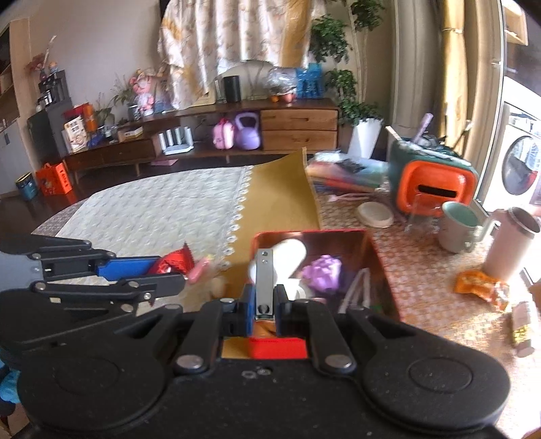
The distance between the lens and the spot at (355,76) is 4.6 feet.
The distance between the lens and the spot at (77,180) is 6.5 feet.
The distance between the lens and the spot at (94,112) is 6.0 feet.
The distance between the lens and the spot at (99,230) is 1.7 feet.
